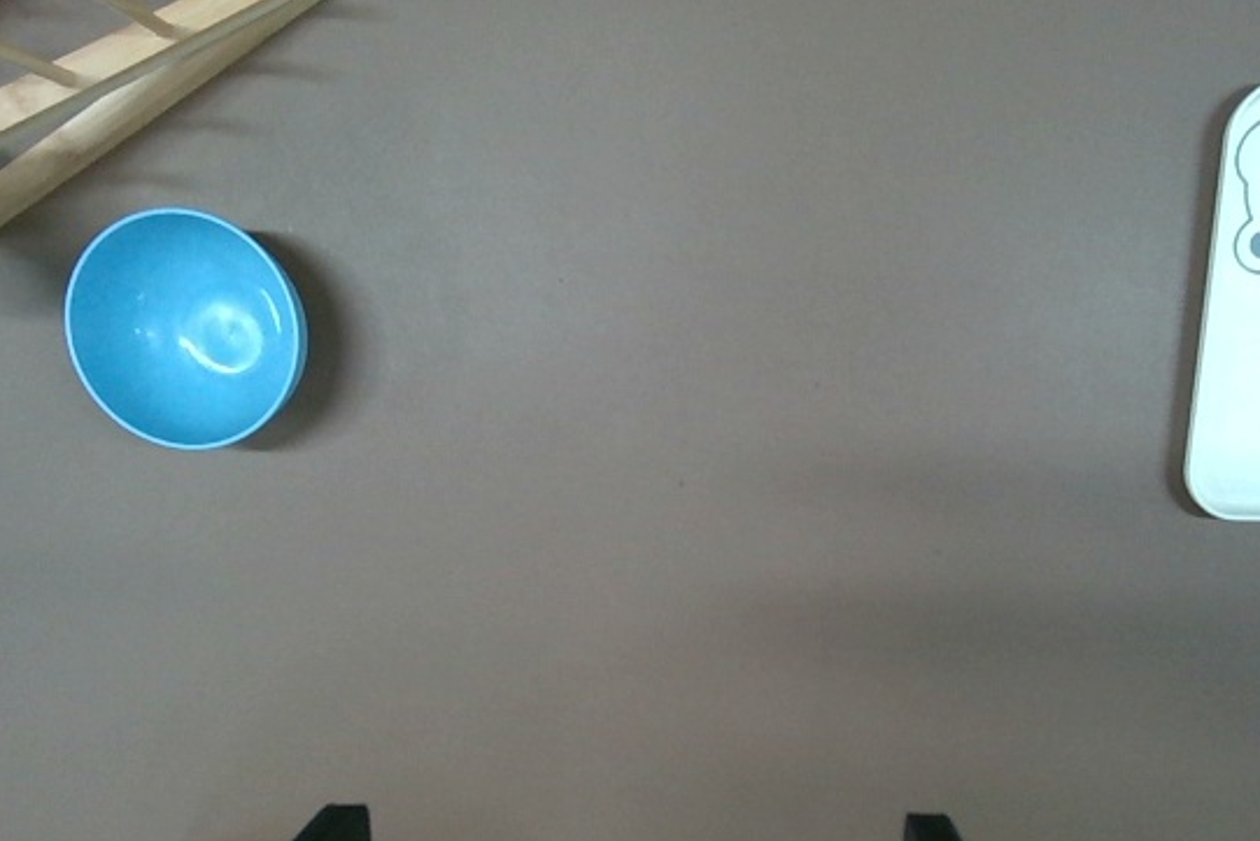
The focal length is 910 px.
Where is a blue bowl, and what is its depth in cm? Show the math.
Pixel: (187, 338)
Edge pixels: (103, 408), (262, 248)
Size in pixels = √((262 - 103)² + (408 - 248)²) = 226 px
Physical size ≈ 13.4 cm
Depth = focal length × physical size / size in pixels = 910 × 13.4 / 226 = 54.0 cm
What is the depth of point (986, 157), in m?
0.55
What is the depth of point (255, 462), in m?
0.58
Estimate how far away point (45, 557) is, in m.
0.59
